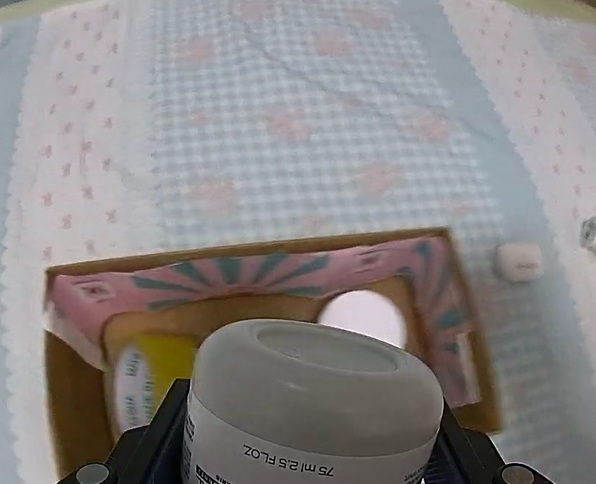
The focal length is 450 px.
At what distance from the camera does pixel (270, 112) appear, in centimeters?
47.1
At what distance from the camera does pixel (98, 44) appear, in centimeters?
48.6
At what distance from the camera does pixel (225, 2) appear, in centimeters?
53.3
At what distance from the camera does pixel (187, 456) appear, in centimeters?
8.7
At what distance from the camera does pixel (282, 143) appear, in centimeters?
45.8
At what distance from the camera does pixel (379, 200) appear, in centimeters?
44.7
